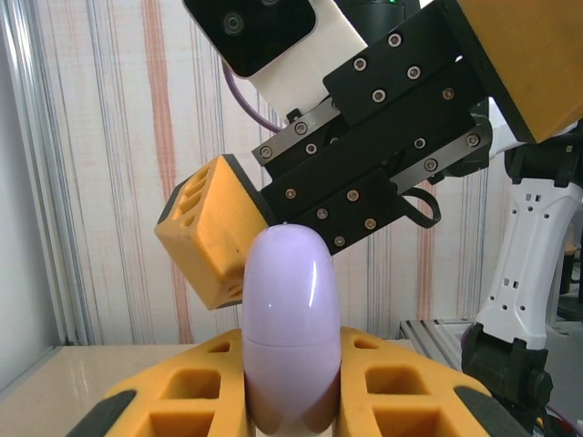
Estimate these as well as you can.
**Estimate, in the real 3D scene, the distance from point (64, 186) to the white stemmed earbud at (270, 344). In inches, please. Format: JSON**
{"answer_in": null}

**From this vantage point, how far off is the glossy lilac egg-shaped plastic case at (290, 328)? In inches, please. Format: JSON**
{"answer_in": 2.6}

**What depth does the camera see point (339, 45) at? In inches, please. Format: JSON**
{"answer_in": 6.2}

